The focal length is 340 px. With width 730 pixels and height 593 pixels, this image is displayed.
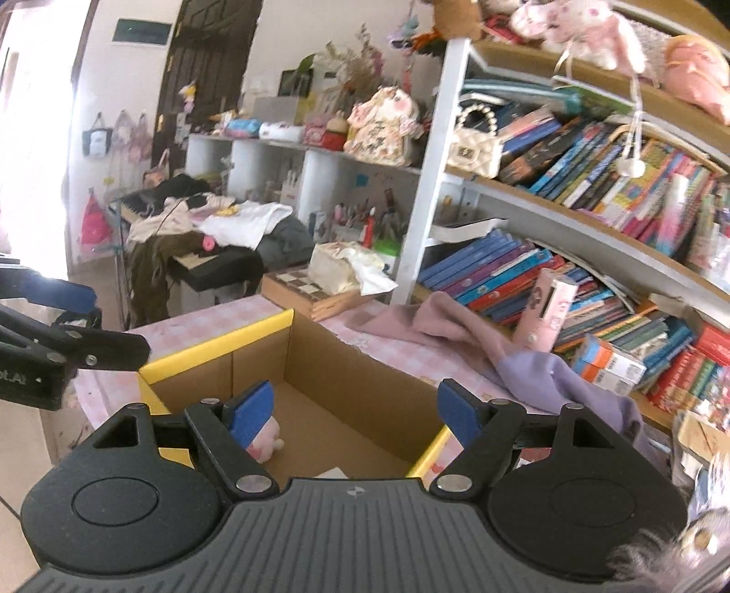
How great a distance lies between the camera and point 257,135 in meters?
1.03

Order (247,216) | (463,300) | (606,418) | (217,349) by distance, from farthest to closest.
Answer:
(247,216) > (463,300) > (606,418) > (217,349)

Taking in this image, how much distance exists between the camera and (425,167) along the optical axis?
2.049ft

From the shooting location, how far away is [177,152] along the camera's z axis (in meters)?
1.83

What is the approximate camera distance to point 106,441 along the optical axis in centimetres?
6.1

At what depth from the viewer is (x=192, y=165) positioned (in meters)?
1.31

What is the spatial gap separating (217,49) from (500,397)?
2075mm

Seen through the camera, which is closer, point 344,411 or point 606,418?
point 344,411

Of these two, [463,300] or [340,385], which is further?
[463,300]

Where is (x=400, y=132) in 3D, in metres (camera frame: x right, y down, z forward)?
(0.101, -0.361, 0.648)

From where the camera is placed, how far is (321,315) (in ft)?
2.08

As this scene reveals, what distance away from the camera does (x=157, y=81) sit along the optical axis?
180.5 cm

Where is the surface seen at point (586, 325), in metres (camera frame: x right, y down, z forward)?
(0.469, 0.043, 0.567)

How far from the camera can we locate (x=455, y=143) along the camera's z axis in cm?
59.5

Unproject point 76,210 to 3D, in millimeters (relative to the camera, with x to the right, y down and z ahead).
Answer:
(-1990, -671, 1785)

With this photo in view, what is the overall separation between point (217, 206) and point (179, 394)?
0.73 metres

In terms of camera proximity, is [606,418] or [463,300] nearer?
[606,418]

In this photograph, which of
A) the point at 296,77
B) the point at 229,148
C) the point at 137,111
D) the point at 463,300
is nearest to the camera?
the point at 463,300

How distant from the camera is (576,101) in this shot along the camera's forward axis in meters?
0.43

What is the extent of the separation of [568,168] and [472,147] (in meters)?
0.20

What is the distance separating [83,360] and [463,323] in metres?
0.58

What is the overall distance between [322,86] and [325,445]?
46.36 inches

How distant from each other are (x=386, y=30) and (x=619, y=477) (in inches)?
46.97
